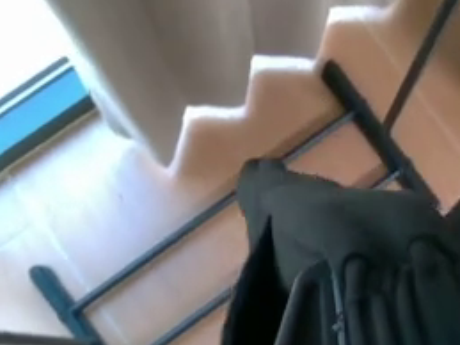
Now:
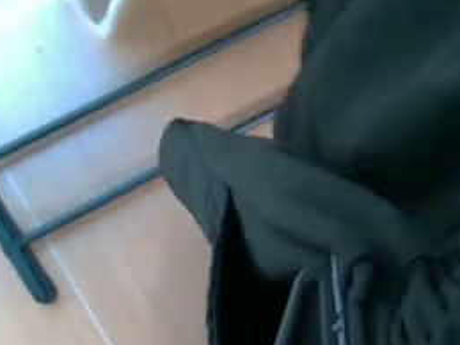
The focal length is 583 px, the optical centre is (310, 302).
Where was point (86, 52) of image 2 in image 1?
[160, 193]
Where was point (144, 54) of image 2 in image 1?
[212, 184]
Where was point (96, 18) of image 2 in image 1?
[166, 162]
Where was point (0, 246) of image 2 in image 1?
out of view
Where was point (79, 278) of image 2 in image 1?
out of view
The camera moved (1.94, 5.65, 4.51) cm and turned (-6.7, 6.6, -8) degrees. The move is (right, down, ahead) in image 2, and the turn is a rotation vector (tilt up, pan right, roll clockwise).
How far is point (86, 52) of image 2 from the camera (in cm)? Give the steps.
In image 1: (160, 193)
Lens distortion: small
Corrected for the turn = (160, 193) rotated by (6.7, -6.6, 8) degrees = (103, 89)
Shift in y = 89 − 52 = 37 px
Pixels from centre = 89 − 302 = -213 px
Depth = (focal length × move down − pixels from centre × move ahead) / shift = (583 × 5.65 − (-213) × 4.51) / 37 = (3293.95 − (-960.63)) / 37 = 4254.58 / 37 = 115.0 cm
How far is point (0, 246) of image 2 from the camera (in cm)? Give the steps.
In image 1: out of view, so can't triangulate
Depth ≈ 112.6 cm
